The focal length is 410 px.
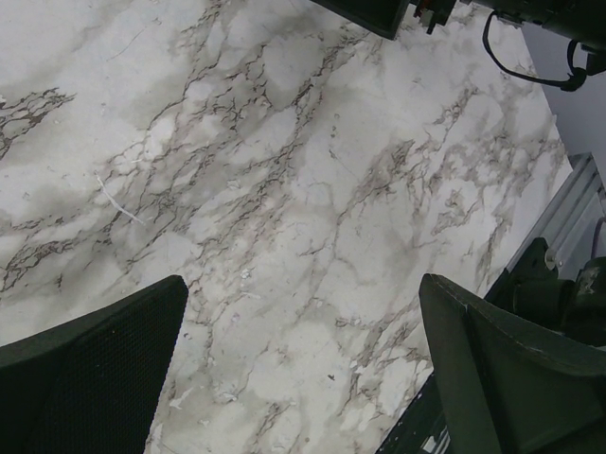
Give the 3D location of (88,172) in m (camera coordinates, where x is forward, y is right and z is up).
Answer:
(0.263, -0.134, 0.034)

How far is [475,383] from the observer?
0.098 m

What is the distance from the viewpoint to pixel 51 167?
25.2cm

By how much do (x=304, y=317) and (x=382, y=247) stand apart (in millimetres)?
107

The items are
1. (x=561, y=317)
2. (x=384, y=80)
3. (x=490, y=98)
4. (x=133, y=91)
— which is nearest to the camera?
(x=133, y=91)

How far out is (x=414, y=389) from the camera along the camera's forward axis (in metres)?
0.405

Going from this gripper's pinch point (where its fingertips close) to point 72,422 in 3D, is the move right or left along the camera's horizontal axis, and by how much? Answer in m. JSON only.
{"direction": "left", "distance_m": 0.046}

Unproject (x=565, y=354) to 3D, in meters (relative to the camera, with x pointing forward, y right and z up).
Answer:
(0.074, 0.049, -0.024)

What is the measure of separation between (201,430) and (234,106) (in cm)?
24.0

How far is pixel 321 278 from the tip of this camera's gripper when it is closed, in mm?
206

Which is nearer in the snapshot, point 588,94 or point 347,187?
point 347,187

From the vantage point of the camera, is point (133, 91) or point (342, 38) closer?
point (133, 91)

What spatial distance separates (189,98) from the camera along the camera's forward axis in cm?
30.0

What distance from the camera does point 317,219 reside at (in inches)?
13.96

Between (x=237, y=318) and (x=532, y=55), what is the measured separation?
1.871ft

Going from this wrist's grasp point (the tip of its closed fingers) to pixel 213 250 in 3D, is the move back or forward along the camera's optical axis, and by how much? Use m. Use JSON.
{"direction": "forward", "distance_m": 0.154}

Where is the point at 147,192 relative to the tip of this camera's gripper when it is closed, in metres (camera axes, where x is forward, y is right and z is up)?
(0.132, -0.104, 0.044)

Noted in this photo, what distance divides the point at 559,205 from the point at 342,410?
0.454m

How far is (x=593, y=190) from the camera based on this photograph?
25.36 inches

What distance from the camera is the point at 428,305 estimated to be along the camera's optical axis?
142 millimetres

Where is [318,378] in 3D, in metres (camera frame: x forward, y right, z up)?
(0.345, 0.014, -0.129)

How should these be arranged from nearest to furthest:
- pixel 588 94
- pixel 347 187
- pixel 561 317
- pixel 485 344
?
pixel 485 344, pixel 347 187, pixel 561 317, pixel 588 94

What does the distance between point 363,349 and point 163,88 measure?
0.272 meters

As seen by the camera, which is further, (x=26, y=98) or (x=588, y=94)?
(x=588, y=94)

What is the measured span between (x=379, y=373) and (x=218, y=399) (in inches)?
6.23

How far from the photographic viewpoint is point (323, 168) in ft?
1.185

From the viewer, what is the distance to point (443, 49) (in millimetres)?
461
